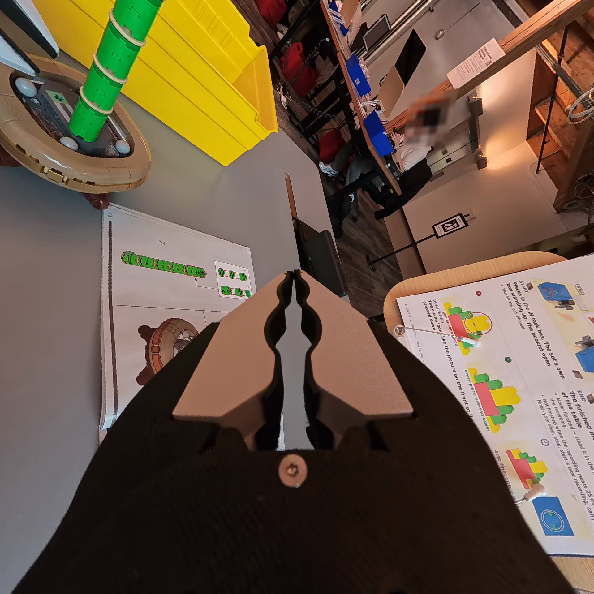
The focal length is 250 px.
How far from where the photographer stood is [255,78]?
40.2 cm

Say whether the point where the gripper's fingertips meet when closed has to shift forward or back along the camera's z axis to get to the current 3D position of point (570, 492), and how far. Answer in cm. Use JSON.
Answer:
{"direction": "forward", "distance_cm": 9.5}

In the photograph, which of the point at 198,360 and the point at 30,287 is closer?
the point at 198,360

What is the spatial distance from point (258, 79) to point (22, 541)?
55.4 cm

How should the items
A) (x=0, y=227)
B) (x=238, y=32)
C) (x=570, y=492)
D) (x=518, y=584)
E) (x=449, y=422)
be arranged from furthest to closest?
1. (x=238, y=32)
2. (x=570, y=492)
3. (x=0, y=227)
4. (x=449, y=422)
5. (x=518, y=584)

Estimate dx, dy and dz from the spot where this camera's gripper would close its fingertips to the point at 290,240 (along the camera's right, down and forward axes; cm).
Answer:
(-1.2, -9.3, 31.7)

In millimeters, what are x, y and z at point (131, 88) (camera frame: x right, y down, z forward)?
(-186, -234, 280)

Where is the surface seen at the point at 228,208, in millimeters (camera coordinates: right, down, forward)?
(-100, -129, 364)

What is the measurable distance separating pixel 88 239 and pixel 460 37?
7460 mm

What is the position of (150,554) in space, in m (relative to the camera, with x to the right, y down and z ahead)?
(-0.024, 0.041, 0.040)

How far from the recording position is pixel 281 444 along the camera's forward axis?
291mm

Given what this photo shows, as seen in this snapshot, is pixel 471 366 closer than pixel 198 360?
No

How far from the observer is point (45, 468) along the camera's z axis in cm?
15.0

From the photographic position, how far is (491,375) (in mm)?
299

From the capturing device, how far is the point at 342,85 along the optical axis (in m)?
2.309

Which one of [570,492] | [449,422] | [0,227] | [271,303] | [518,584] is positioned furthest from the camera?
[570,492]

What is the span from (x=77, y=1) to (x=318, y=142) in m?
3.522

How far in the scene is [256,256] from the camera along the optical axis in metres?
0.376

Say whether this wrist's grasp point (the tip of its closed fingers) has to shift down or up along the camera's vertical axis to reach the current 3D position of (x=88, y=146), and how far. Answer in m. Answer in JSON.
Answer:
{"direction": "up", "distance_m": 0.098}

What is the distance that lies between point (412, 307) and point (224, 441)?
1.109ft

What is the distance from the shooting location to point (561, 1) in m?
2.181

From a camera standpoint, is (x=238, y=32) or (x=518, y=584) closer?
(x=518, y=584)

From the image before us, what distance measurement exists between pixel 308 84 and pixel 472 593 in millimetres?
4249

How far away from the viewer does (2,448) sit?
0.462 feet

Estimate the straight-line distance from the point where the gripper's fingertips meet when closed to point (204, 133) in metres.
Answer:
0.302

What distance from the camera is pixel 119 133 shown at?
0.706 ft

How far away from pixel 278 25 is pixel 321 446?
5.154 m
